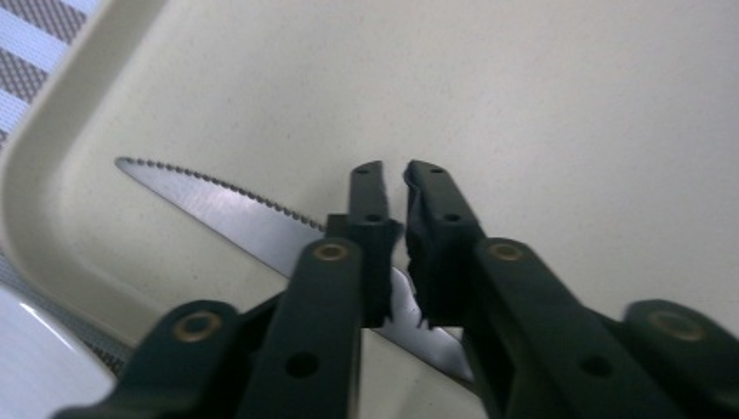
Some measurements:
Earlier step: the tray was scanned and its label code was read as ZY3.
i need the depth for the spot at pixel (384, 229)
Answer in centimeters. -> 8.1
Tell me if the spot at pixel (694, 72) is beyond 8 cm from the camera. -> Yes.
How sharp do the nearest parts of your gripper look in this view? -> Slightly blurry
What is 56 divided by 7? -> Eight
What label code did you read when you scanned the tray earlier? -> The label code I read was ZY3.
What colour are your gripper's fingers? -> My gripper's fingers are black.
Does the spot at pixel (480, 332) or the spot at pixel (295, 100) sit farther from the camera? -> spot at pixel (295, 100)
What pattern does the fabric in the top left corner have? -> Woven stripes
